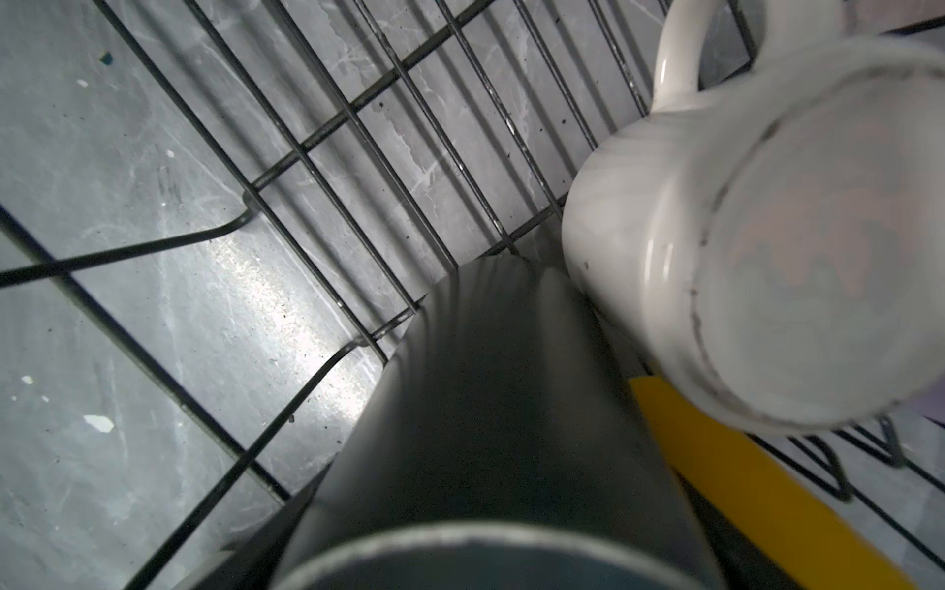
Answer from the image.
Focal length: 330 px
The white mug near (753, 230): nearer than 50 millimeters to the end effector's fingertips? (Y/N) N.
